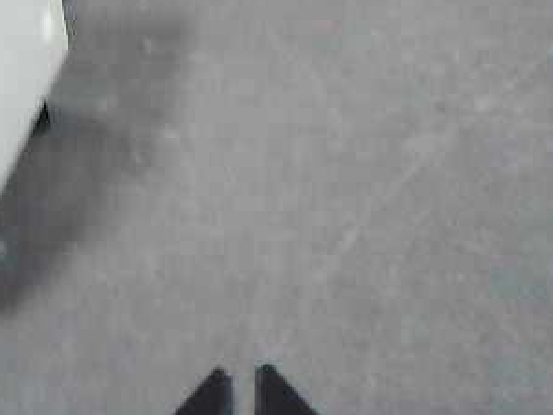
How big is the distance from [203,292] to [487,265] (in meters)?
0.116

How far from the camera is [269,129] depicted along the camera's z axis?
43.6 cm

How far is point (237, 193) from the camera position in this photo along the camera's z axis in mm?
385

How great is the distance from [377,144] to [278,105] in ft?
0.218

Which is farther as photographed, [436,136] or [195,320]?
[436,136]

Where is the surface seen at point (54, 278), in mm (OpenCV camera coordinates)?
(-90, 29, 333)

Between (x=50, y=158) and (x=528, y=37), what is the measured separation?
1.021 ft

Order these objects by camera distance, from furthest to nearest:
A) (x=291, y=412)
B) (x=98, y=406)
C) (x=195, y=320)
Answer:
(x=195, y=320) > (x=98, y=406) > (x=291, y=412)

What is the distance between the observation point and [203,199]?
380 mm

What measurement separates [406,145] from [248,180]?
0.085 metres

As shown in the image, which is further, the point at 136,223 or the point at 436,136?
the point at 436,136

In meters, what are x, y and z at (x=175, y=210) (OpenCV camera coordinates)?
(-0.046, 0.001, 0.373)

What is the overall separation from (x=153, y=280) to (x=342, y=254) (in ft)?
0.259

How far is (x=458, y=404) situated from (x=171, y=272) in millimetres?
124

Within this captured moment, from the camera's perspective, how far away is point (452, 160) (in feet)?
1.340

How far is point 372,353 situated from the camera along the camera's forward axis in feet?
0.979

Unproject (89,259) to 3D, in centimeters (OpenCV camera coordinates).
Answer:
(-7.8, 2.2, 34.3)

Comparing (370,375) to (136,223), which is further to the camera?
(136,223)

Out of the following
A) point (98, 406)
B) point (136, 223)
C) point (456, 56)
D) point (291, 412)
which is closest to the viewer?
point (291, 412)

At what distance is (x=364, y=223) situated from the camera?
0.365m

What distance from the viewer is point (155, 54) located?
0.517 m

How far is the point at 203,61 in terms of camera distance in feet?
1.670

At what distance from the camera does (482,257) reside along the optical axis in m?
0.345
